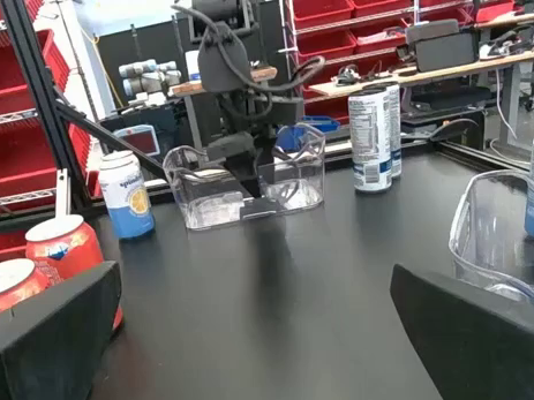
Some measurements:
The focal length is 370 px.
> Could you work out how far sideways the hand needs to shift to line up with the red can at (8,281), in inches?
Close to 6.4in left.
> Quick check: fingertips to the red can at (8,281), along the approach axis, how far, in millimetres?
Something like 134mm.
